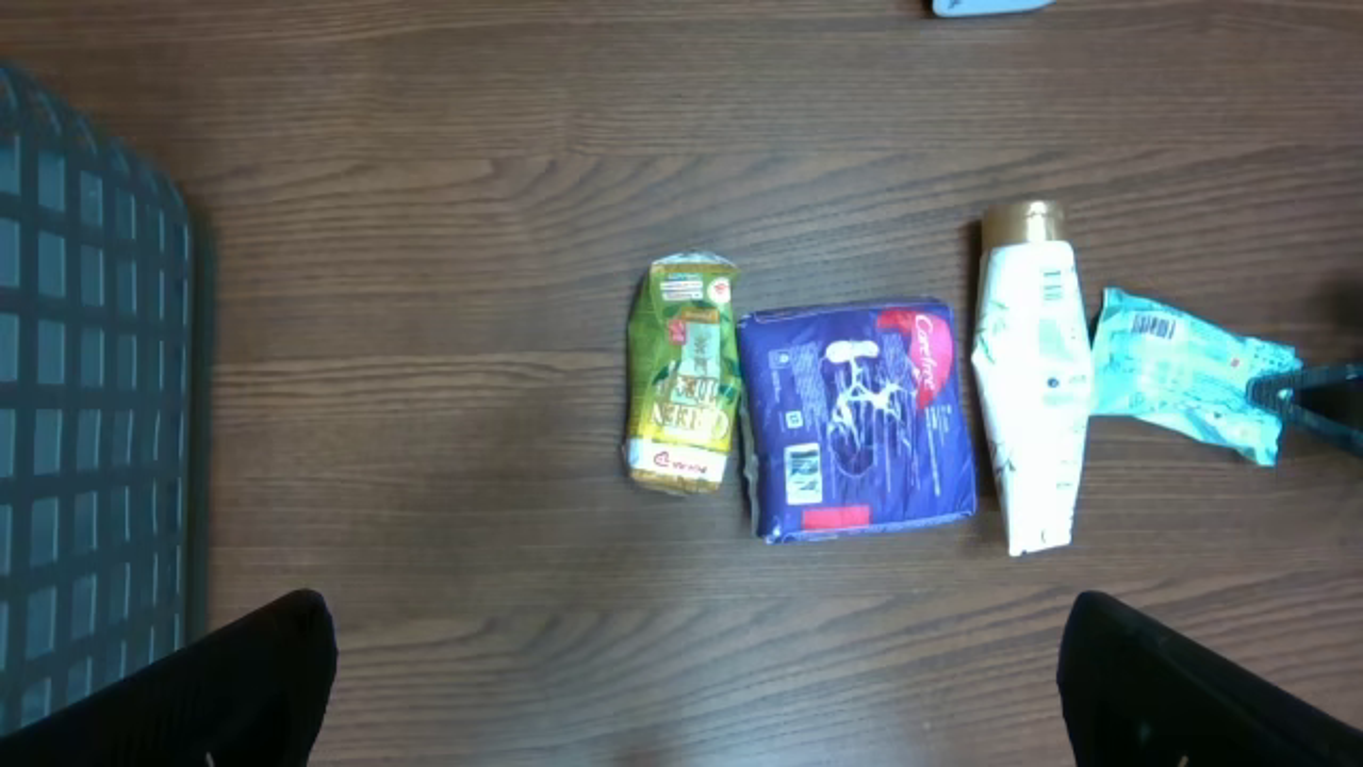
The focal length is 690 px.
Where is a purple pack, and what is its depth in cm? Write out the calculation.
Pixel: (859, 467)
Edges: (845, 306), (865, 533)
Span in pixels = sqrt((865 - 845)^2 + (533 - 306)^2) = 228 px
Physical span ≈ 12.5 cm
Depth = focal length * physical span / span in pixels = 690 * 12.5 / 228 = 37.8 cm
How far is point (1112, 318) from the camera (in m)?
0.440
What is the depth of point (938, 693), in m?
0.434
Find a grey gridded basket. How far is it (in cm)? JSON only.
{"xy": [101, 254], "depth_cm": 30.8}
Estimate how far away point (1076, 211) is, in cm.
45.2
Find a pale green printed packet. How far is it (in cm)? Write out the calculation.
Pixel: (1176, 365)
Edges: (1174, 429), (1206, 321)
Span in pixels = sqrt((1206 - 1174)^2 + (429 - 321)^2) = 113 px
Physical span ≈ 7.1 cm
Depth = focal length * physical span / span in pixels = 690 * 7.1 / 113 = 43.4 cm
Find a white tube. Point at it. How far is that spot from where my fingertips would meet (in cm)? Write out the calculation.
Where the fingertips would meet: pixel (677, 631), depth ≈ 9.5 cm
White tube: pixel (1029, 358), depth ≈ 41.3 cm
Ahead = object depth - fingertip depth = 41.3 - 9.5 = 31.8 cm
Right of the fingertips ≈ 20.8 cm
Down from the fingertips ≈ -5.0 cm
Distance = sqrt(ahead^2 + right^2 + down^2) = sqrt(31.8^2 + 20.8^2 + (-5.0)^2) = 38.3 cm
